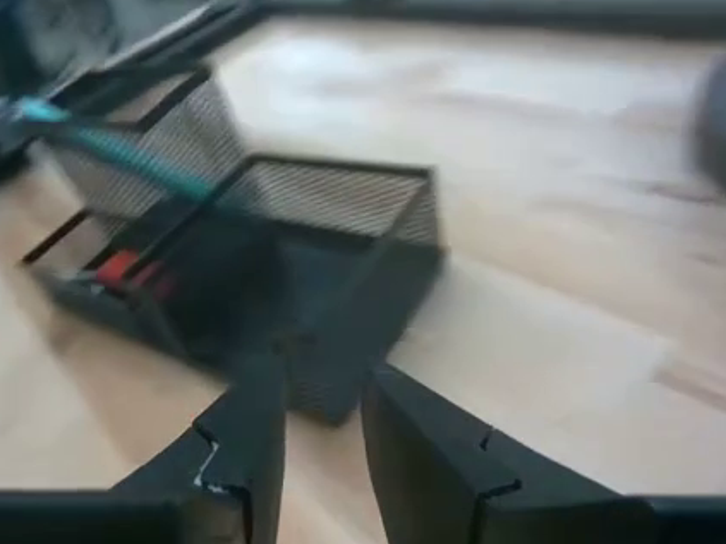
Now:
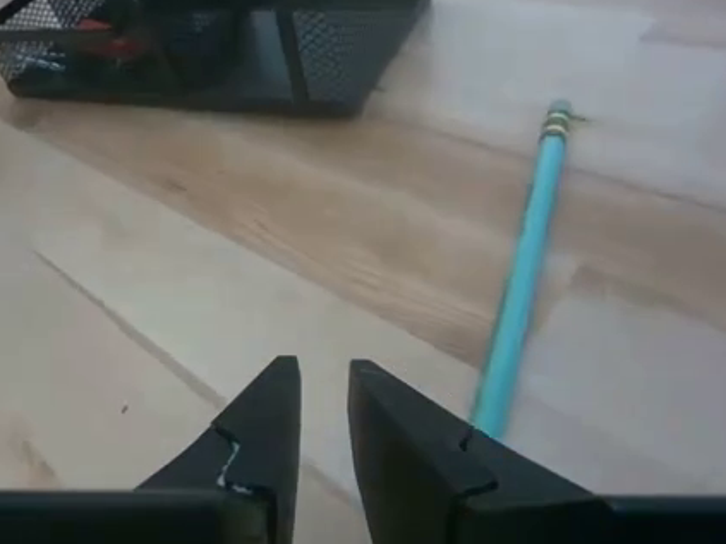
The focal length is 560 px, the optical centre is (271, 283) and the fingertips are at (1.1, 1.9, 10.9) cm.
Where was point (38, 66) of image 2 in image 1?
[76, 289]
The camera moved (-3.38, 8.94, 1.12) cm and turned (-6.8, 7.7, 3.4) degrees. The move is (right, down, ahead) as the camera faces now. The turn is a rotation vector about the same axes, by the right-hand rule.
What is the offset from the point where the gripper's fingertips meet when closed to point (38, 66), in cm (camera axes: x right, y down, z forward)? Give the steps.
Same point in image 1: (76, 289)
Lens distortion: small
Without the rotation = (76, 289) rotated by (6.8, -7.7, -3.4) degrees = (-16, 235)
Disparity in y = 235 - 66 = 169 px
Pixels from centre = 235 - 283 = -48 px
Depth = (focal length * move down - pixels from centre * move ahead) / disparity = (560 * 8.94 - (-48) * 1.12) / 169 = (5006.4 - (-53.76)) / 169 = 5060.16 / 169 = 29.9 cm
Right of the camera ~ -12.6 cm
Down from the camera ~ -11.7 cm
Offset = (right, down, depth) - fingertips = (-12.6, -11.7, 29.9) - (1.1, 1.9, 10.9) = (-13.7, -13.6, 19.0) cm
Between the fingers? no
